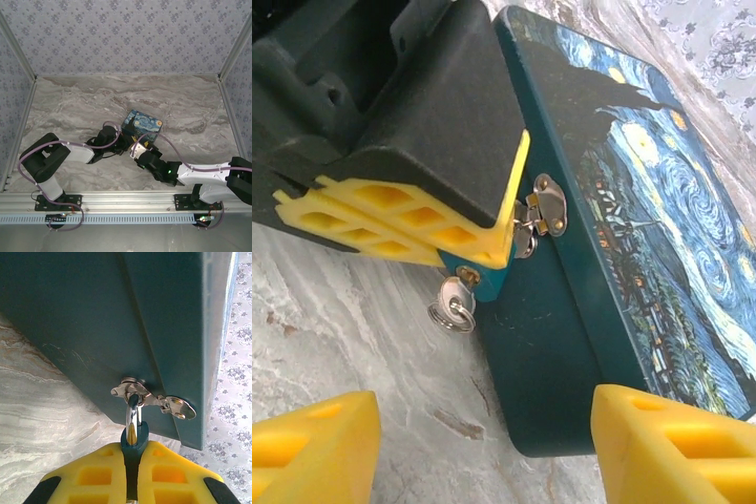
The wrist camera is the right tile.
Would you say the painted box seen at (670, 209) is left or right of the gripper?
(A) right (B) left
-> (A) right
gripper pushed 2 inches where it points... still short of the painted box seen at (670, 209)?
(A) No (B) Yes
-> (B) Yes
